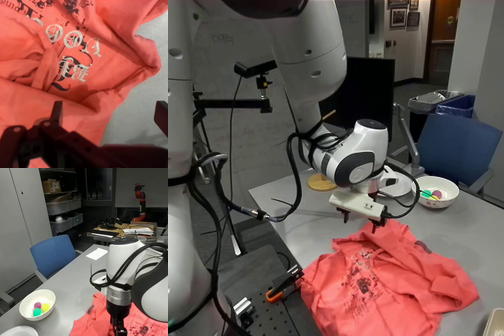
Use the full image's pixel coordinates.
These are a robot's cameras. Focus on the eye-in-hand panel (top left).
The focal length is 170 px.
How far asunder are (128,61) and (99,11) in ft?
0.273

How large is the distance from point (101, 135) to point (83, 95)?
7.8 cm

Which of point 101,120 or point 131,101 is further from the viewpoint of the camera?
point 131,101

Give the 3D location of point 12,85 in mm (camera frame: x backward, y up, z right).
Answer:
(-232, -2, -98)

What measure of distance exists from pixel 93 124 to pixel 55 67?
0.101 meters

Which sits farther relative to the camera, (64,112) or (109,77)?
(109,77)

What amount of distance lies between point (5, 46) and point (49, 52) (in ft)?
0.194

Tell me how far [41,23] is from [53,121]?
5.98 inches

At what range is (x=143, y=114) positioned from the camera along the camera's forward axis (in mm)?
306

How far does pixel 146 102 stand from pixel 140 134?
6.7cm

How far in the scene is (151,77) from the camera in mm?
279

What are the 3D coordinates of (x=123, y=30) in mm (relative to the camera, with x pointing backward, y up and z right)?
(-214, 65, 48)

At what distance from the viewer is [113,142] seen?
319 mm

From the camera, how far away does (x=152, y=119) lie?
31.3 centimetres

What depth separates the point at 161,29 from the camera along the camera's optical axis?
25.1 cm

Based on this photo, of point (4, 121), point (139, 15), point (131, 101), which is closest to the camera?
point (139, 15)

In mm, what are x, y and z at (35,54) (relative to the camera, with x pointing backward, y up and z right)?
(-223, 38, -64)

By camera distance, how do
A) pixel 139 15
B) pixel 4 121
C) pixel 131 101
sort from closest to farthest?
pixel 139 15, pixel 4 121, pixel 131 101

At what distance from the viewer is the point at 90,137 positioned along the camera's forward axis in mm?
274

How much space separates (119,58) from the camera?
25.5 centimetres

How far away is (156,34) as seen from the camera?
25.3 centimetres

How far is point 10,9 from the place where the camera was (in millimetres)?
207
